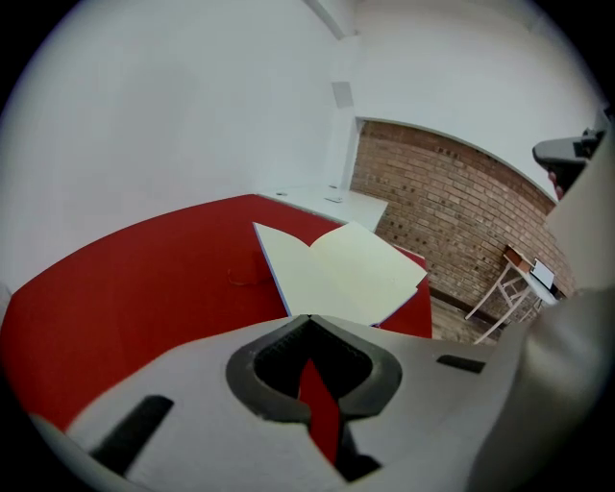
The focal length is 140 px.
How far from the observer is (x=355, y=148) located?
1.22 m

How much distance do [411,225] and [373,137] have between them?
91.8 cm

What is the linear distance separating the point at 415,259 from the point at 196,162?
82.6 cm

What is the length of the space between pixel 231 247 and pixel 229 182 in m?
0.44

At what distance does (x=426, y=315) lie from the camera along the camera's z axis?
0.683 feet

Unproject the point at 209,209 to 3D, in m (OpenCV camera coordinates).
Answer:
(-0.366, -0.136, 0.479)

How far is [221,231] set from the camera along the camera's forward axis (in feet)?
1.17

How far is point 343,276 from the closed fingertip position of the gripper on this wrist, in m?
0.17

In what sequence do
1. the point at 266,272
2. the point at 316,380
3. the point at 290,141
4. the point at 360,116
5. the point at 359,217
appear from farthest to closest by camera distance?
1. the point at 360,116
2. the point at 290,141
3. the point at 359,217
4. the point at 266,272
5. the point at 316,380

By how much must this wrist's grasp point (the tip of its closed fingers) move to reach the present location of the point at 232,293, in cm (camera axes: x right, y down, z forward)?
(-12.6, 2.3, 9.7)

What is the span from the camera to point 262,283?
0.773 feet

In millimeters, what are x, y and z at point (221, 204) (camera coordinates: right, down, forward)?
(-351, -168, 533)

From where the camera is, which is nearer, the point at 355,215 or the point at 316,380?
the point at 316,380

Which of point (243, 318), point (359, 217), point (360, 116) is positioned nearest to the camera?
point (243, 318)

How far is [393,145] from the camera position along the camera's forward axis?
105.6 centimetres

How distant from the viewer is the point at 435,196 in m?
1.01

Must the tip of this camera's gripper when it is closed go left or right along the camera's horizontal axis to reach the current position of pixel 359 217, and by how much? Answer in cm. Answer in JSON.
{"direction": "right", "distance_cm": 22.0}

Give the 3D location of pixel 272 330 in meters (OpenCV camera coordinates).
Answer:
(-0.021, 0.052, 0.080)

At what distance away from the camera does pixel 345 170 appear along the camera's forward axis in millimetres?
1243

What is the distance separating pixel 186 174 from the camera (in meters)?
0.42

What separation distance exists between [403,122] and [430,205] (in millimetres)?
756

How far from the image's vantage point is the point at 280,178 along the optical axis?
833mm

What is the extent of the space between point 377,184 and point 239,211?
130.5 cm

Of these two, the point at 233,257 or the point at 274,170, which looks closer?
the point at 233,257

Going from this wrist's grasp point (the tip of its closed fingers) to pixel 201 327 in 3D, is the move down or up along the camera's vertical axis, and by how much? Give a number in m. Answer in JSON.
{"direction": "down", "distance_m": 0.055}

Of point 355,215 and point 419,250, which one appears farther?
point 419,250

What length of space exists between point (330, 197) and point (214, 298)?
0.81 metres
